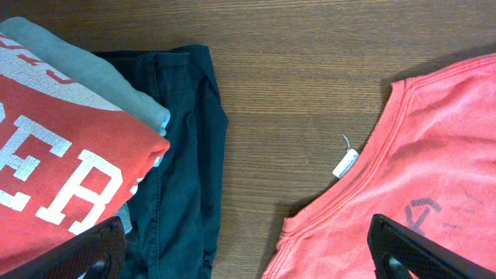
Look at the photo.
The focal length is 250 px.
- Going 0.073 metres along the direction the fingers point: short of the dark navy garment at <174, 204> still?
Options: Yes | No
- Yes
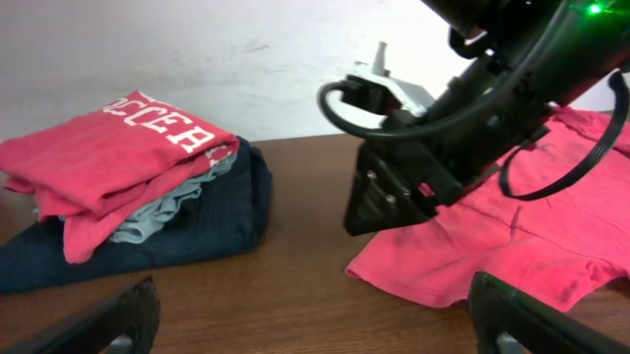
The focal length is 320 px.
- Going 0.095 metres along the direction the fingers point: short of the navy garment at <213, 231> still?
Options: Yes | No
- Yes
